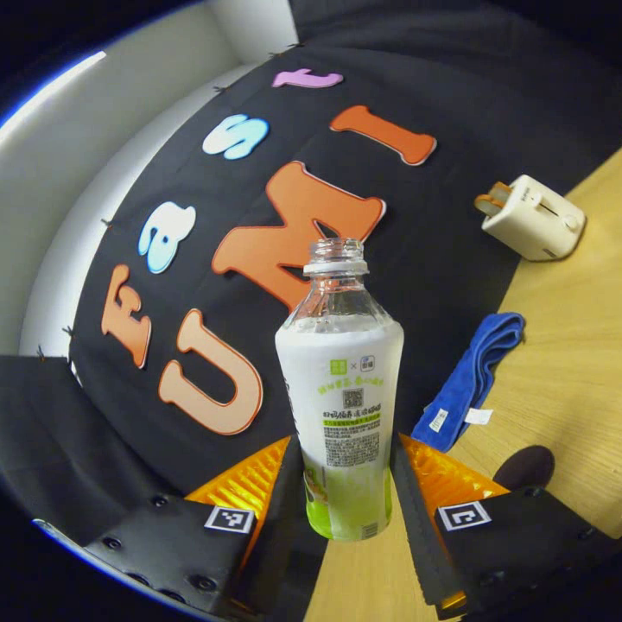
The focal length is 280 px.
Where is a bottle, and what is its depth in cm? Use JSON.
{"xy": [339, 338], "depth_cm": 9.7}
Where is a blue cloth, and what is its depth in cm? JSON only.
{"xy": [463, 394], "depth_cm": 43.6}
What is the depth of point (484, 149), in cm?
52.7
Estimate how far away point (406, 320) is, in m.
0.558
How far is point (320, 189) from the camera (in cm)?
56.7
